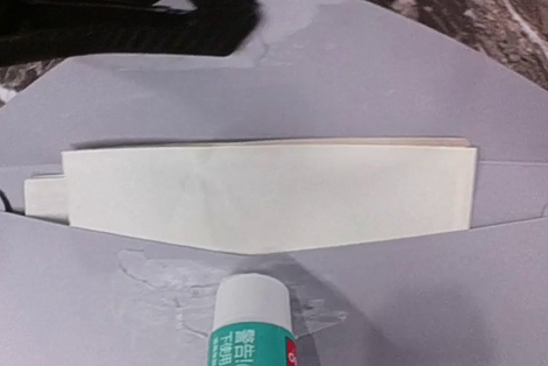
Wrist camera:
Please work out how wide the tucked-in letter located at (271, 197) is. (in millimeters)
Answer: 32 millimeters.
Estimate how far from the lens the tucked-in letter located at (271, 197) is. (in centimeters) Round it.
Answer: 12 centimeters.
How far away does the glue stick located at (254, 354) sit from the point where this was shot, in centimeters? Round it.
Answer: 9 centimeters.
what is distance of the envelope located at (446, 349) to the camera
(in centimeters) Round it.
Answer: 11 centimeters.
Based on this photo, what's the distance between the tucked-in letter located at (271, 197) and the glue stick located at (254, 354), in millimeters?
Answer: 47 millimeters.
